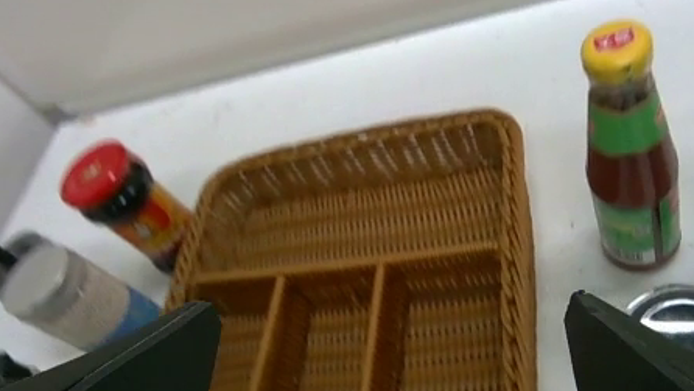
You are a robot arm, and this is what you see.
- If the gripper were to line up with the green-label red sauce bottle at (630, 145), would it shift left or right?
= right
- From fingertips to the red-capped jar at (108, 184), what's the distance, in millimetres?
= 418
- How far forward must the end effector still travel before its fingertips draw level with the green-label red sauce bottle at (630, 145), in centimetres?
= 16.1
